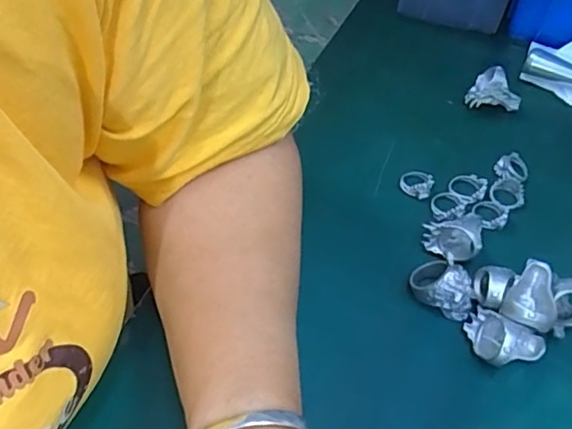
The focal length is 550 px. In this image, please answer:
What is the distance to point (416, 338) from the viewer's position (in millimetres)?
299

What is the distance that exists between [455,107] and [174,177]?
0.26 meters

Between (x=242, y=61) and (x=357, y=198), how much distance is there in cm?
15.8

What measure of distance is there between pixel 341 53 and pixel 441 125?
110 millimetres

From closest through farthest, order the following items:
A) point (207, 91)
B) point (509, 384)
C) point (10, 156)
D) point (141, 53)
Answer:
1. point (10, 156)
2. point (141, 53)
3. point (207, 91)
4. point (509, 384)

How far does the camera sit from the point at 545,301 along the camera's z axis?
0.968 ft

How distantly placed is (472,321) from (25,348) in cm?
21.9

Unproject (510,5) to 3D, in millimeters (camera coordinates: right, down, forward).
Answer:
(192, -178, 469)

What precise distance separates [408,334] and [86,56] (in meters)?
0.21

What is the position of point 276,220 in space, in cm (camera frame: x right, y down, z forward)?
(-0.5, 0.3, 27.1)

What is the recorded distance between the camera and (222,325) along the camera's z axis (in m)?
0.23

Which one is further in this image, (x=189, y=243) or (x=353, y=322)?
(x=353, y=322)

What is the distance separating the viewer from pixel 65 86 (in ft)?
0.57

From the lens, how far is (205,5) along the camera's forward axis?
20.0 centimetres

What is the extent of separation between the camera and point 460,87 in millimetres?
434

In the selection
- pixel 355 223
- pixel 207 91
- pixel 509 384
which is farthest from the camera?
pixel 355 223

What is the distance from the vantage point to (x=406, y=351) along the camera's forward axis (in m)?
0.29

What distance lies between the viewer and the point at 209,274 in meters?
0.24

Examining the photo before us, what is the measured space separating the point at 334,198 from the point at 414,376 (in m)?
0.13

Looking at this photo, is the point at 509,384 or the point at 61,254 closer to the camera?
the point at 61,254

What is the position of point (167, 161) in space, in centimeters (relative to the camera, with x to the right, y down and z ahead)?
(-5.1, -2.3, 23.8)

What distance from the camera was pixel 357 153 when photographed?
397 mm

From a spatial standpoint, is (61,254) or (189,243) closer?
(61,254)
